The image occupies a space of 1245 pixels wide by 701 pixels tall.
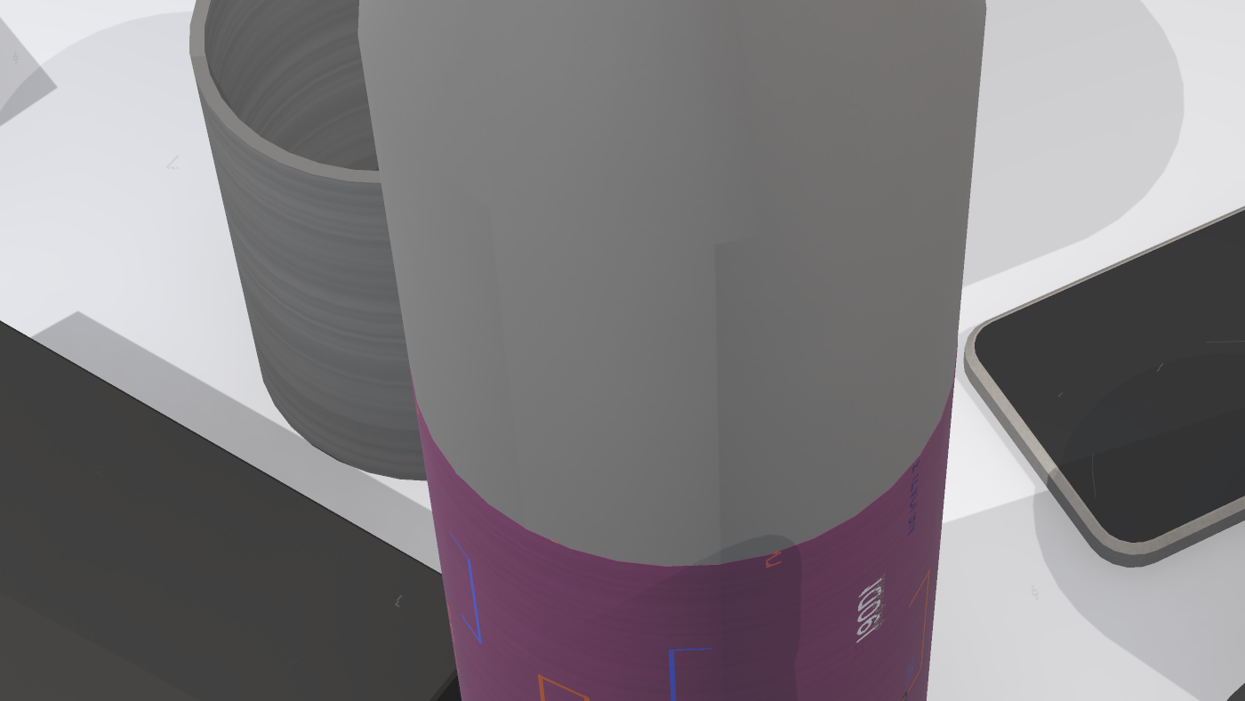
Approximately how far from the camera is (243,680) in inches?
23.30

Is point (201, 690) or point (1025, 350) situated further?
point (1025, 350)

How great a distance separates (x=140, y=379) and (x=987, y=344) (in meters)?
0.19

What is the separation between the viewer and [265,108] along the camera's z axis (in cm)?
64.8

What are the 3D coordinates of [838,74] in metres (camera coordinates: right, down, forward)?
(0.028, -0.036, 0.390)

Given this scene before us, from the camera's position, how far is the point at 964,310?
0.68m

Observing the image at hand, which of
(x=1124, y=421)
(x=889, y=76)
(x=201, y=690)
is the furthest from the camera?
(x=1124, y=421)

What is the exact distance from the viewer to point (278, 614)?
0.60m

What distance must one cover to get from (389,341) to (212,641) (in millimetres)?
71

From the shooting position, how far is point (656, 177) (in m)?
0.39

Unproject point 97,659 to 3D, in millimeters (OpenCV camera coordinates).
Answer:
(-104, 61, 596)

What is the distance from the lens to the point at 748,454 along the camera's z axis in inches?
17.08

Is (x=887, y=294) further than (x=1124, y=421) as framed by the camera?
No

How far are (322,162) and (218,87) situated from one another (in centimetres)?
6.5

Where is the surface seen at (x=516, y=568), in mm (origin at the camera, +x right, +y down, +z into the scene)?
(-17, 34, 473)

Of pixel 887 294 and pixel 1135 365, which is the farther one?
pixel 1135 365

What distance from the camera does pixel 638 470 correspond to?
0.44 metres

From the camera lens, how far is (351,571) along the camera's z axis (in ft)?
1.99

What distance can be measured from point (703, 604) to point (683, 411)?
51 mm

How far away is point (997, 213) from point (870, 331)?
277 mm

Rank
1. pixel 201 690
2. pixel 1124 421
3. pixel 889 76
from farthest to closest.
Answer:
1. pixel 1124 421
2. pixel 201 690
3. pixel 889 76

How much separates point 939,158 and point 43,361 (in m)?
0.29

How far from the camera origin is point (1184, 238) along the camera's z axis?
0.68 meters
